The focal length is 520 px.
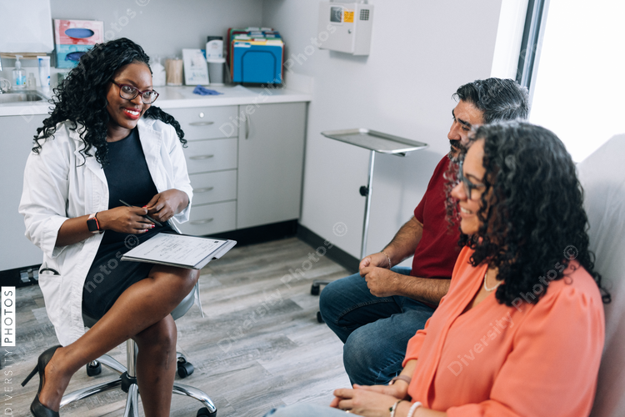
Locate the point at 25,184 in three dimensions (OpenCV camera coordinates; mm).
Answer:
(-844, -70, 1533)

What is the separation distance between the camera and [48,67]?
273 cm

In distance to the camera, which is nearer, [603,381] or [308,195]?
[603,381]

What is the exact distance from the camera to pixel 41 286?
155 cm

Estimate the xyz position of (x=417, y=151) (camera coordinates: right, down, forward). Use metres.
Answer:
(0.49, -0.27, 2.47)

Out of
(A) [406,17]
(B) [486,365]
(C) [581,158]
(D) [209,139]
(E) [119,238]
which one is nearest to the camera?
(B) [486,365]

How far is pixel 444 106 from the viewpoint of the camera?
7.60 ft

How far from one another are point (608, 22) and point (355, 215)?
1547mm

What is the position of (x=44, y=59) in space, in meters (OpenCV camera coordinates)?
(-1.39, -0.77, 2.70)

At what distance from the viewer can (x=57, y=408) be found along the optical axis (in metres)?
1.38

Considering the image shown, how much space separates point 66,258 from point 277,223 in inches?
75.3

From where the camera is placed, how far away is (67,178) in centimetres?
158

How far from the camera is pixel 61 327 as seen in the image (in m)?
1.51

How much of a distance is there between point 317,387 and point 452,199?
1155 mm

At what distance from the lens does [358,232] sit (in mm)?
2965

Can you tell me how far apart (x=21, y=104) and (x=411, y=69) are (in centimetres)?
180

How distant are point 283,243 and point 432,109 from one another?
1.42m

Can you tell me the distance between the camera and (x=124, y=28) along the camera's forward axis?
3002 mm

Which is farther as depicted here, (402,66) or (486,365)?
(402,66)

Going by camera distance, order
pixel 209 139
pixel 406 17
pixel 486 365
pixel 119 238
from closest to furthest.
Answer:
pixel 486 365 < pixel 119 238 < pixel 406 17 < pixel 209 139

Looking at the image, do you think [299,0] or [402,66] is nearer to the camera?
[402,66]

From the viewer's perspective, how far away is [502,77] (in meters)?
2.14

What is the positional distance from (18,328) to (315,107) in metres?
1.93
